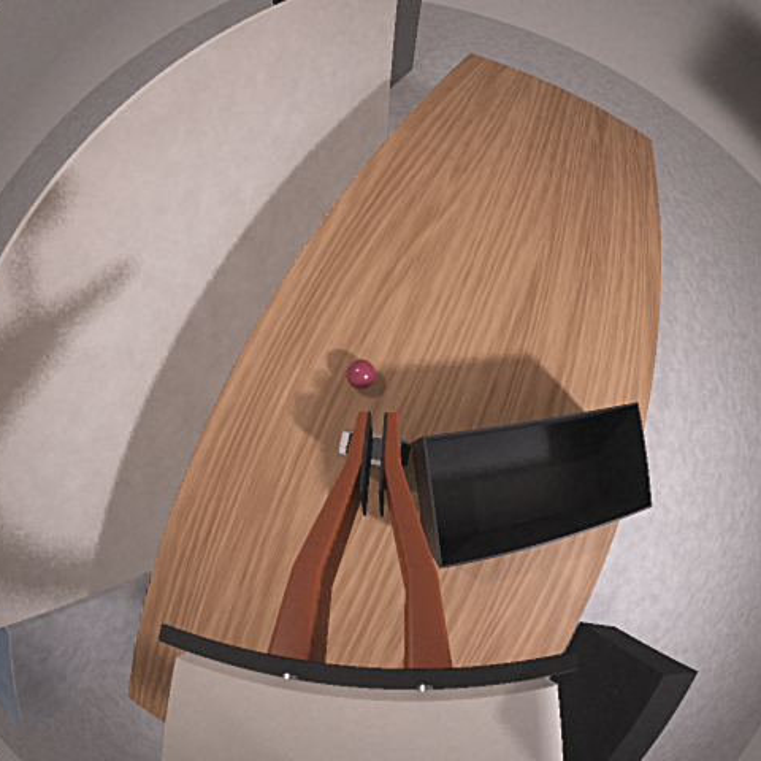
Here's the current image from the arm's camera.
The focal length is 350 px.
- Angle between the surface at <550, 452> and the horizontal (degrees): 0
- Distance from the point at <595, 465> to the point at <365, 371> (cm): 37.4
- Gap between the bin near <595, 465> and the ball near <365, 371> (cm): 9.2
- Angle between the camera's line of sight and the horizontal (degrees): 77
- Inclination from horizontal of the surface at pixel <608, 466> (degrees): 90
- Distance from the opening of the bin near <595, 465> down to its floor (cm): 11.9
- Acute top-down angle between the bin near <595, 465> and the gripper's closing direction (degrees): 9
